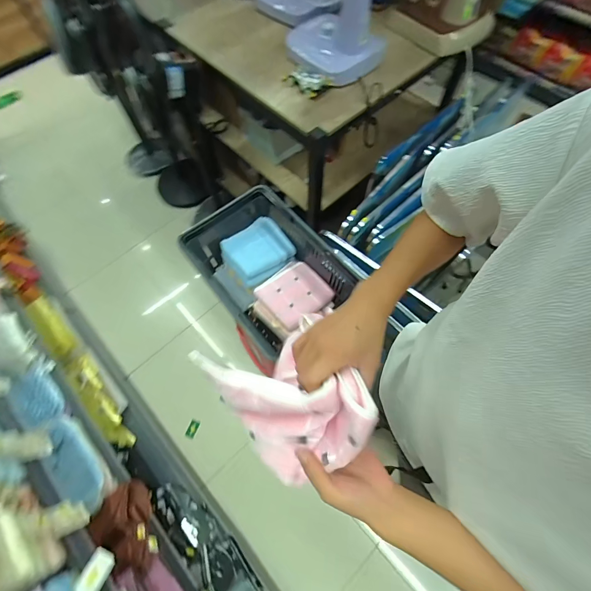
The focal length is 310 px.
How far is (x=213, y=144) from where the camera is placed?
152.9cm

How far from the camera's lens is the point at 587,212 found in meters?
0.20

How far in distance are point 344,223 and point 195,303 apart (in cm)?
140.7

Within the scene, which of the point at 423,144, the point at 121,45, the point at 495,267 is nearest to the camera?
the point at 495,267

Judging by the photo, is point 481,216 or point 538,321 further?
point 481,216

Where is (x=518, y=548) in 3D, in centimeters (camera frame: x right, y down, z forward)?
(20.0, 22.6, 28.1)

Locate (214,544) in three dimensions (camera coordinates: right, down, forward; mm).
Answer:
(-281, 867, 1091)

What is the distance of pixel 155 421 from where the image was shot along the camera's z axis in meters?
1.41

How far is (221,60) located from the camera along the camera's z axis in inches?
39.53

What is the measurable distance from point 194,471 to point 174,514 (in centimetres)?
25.9

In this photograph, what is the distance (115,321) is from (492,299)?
197.8cm

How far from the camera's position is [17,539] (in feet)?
1.81

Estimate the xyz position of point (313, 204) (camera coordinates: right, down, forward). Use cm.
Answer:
(6.8, -35.6, 122.7)

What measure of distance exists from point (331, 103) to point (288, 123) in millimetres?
145

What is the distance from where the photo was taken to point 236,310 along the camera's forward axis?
1.06 meters

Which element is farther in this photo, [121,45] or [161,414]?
[161,414]

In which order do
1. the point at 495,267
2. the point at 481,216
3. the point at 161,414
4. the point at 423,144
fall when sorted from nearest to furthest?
the point at 495,267, the point at 481,216, the point at 423,144, the point at 161,414

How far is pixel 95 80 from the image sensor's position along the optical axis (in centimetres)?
138.5

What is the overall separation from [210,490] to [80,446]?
2.258 ft

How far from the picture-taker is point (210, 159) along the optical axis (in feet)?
5.35

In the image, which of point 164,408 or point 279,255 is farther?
point 164,408

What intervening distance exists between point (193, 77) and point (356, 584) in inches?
89.87

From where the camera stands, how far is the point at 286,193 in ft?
4.28
